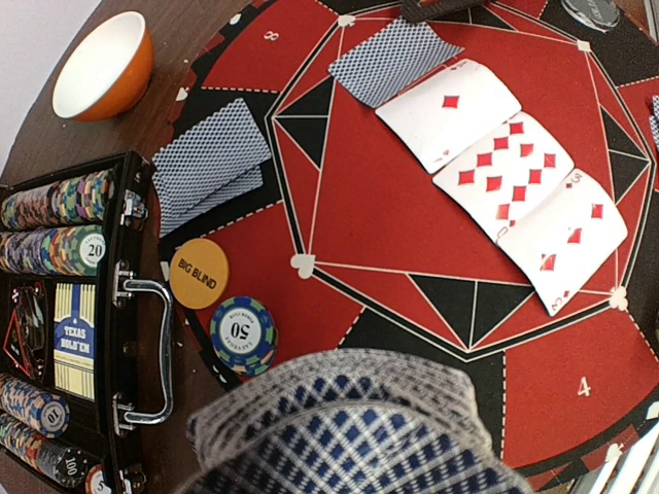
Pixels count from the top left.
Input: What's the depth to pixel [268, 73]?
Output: 9.6 inches
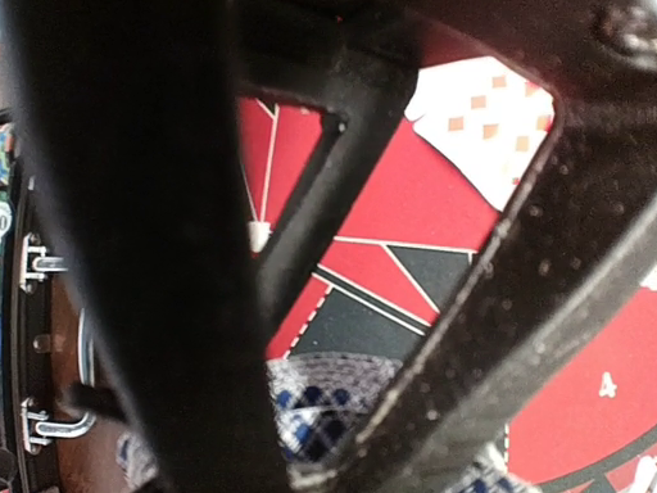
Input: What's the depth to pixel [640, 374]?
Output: 7.0 inches
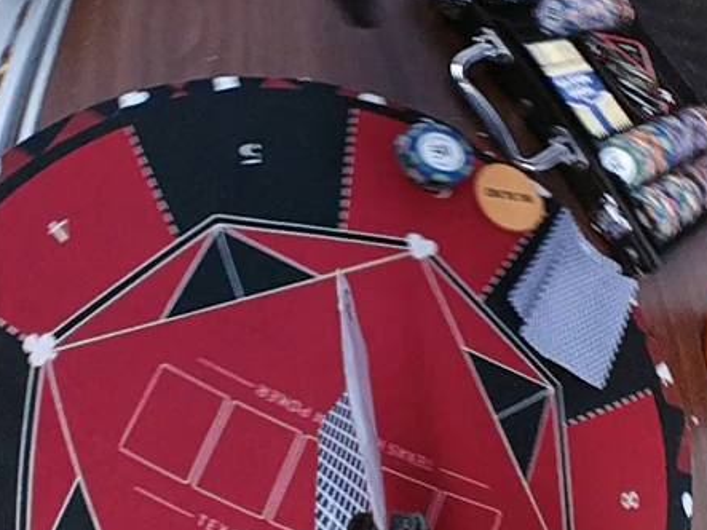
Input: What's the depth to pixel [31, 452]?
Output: 8.1 inches
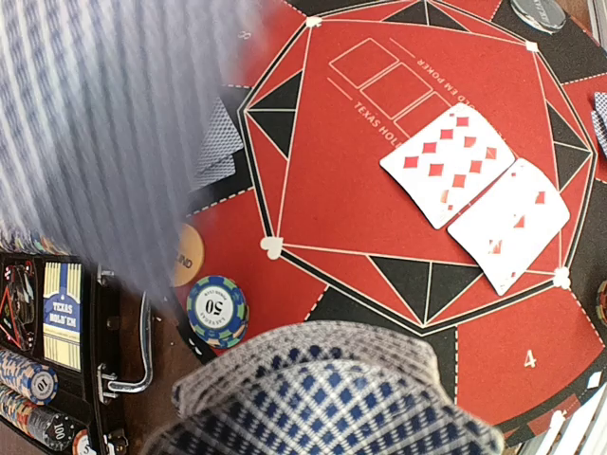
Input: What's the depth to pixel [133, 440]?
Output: 8.1 inches
